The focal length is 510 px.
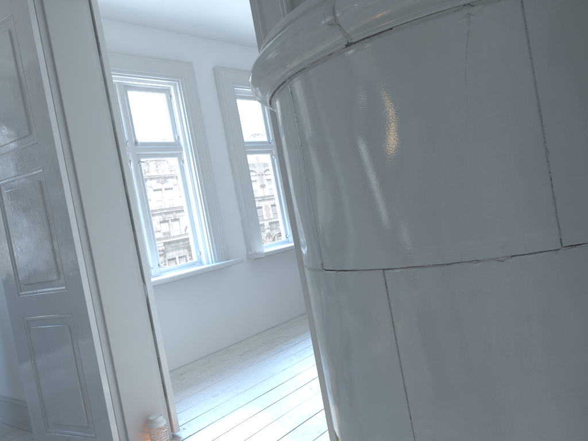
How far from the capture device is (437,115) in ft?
2.13

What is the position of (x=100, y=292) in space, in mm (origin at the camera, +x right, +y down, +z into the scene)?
(-937, 303, 2460)

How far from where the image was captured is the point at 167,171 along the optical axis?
4.35 meters

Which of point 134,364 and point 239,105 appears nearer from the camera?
point 134,364

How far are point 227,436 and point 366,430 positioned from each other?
1974 millimetres

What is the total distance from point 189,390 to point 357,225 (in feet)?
9.94

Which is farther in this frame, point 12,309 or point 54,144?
point 12,309

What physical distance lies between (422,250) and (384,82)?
23 centimetres

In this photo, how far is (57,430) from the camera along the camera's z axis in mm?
2653

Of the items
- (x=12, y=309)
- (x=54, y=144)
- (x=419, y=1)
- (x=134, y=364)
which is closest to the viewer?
(x=419, y=1)

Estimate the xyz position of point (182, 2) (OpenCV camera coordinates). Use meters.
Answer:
(-0.86, -1.76, 3.94)

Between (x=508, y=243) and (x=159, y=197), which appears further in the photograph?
(x=159, y=197)

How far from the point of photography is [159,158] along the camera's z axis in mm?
4278

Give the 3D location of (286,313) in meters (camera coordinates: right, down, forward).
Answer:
(-0.07, 0.85, 5.15)

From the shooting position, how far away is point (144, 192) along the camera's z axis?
4.11 metres

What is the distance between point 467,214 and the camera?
0.65 m

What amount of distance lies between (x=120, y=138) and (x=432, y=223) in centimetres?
230

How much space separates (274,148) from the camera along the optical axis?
5.34 m

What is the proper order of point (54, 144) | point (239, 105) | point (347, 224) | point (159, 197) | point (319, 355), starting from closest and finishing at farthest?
point (347, 224)
point (319, 355)
point (54, 144)
point (159, 197)
point (239, 105)

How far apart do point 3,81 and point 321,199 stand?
2.38 meters

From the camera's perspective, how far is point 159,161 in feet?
14.1

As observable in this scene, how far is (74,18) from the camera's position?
8.29ft

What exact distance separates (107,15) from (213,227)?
187 cm
